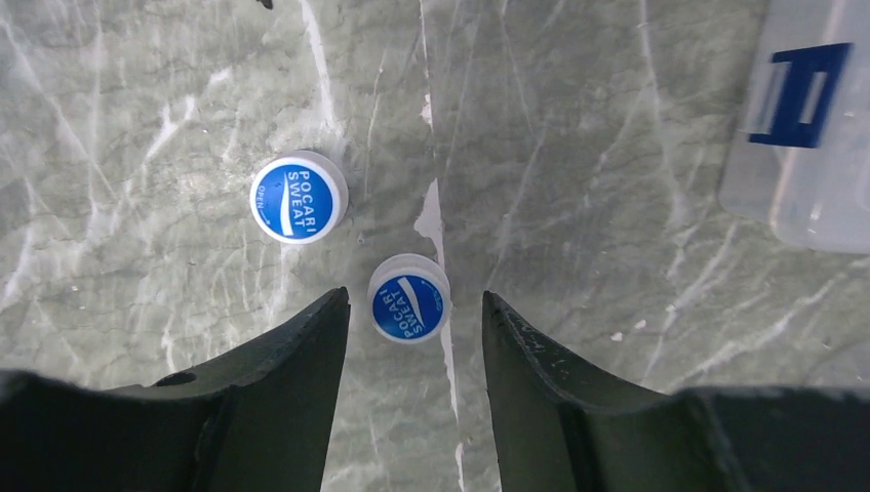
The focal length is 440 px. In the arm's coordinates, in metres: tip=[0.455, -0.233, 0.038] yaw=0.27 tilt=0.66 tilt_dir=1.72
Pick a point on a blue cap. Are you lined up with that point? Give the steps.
Blue cap: pixel (408, 299)
Going straight down, the gripper lands at: (415, 296)
Gap right in the image ≈ -0.002 m
Gap up in the image ≈ -0.001 m
Image right, in the arm's axes = (cos(yaw), sin(yaw)) = (cos(0.27), sin(0.27)) = (0.964, 0.267)
Image up, in the arm's axes = (-sin(yaw), cos(yaw)) = (-0.267, 0.964)
Move = gap right × image right + gap up × image up = -0.002 × (0.964, 0.267) + (-0.001) × (-0.267, 0.964) = (-0.002, -0.001) m
Goal = tip + move = (0.455, -0.233) + (-0.002, -0.001) = (0.453, -0.234) m
Length of the move = √((-0.002)² + (-0.001)²) = 0.002 m
Lined up (within 0.02 m)? 0.002 < 0.02, so yes
